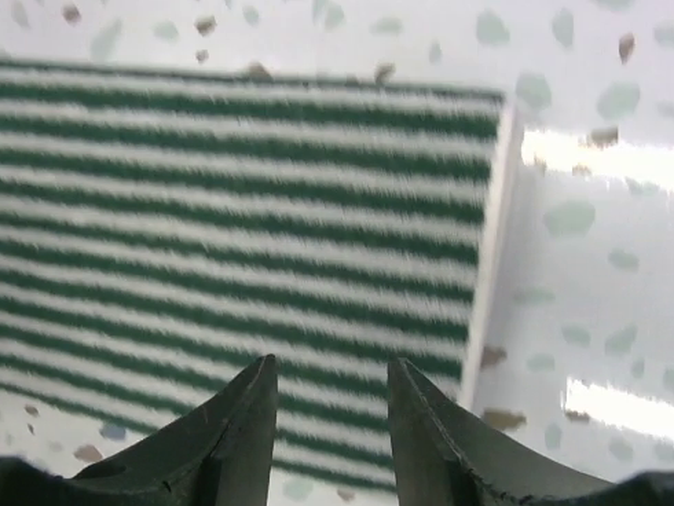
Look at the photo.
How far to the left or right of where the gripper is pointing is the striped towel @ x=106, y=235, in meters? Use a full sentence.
The left/right gap between the gripper fingers and the striped towel @ x=106, y=235 measures 0.114 m to the left.
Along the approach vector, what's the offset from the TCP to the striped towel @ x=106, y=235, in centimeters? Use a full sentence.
The forward offset of the striped towel @ x=106, y=235 from the gripper's fingertips along the tool axis is 11.9 cm.
